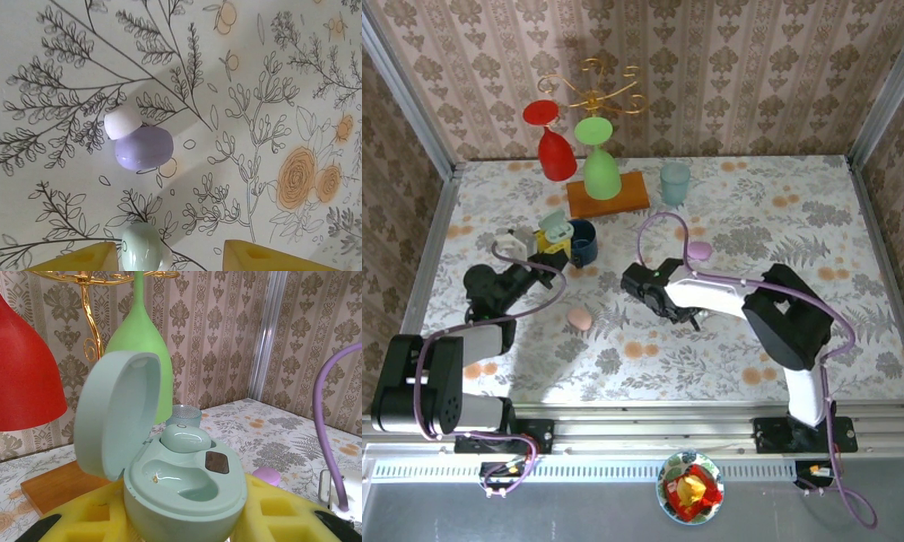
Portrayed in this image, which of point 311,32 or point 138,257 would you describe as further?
point 311,32

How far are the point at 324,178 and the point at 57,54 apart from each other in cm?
18.4

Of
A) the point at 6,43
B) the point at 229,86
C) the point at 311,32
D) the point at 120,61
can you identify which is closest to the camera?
the point at 6,43

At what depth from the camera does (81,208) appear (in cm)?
10.6

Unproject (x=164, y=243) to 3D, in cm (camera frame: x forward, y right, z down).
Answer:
(13.2, -0.7, 4.7)

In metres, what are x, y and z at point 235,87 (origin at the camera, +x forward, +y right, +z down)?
(0.141, 0.025, -0.022)

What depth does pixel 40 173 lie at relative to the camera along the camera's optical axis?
0.095 m

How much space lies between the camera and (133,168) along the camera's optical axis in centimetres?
10.6

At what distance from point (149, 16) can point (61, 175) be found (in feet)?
0.208

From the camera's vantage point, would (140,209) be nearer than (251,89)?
Yes

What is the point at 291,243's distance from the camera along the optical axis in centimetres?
19.6

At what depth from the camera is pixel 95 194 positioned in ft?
0.355

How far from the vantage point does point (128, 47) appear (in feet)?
0.347

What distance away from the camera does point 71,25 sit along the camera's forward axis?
93 mm

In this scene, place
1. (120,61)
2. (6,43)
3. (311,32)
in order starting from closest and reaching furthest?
1. (6,43)
2. (120,61)
3. (311,32)

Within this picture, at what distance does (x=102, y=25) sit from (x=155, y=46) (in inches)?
0.83

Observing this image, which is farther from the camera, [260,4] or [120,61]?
[260,4]

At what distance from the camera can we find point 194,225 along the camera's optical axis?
0.141m

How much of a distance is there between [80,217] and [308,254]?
0.173 metres

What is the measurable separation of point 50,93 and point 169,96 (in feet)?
0.148

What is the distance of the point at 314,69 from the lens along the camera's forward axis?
0.175 meters

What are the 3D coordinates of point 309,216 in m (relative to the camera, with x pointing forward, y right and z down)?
(0.203, 0.085, 0.054)

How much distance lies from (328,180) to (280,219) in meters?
0.052
